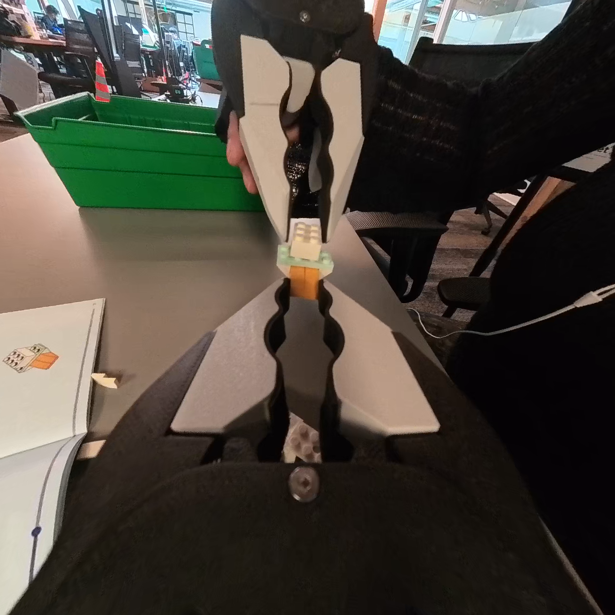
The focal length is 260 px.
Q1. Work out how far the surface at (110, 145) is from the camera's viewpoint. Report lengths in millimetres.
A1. 302 millimetres

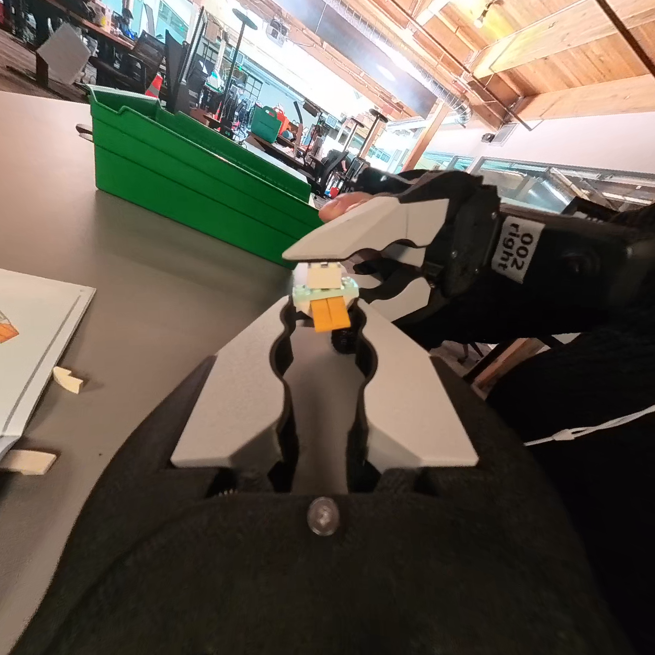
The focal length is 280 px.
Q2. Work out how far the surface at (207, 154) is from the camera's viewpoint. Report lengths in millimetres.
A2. 321 millimetres

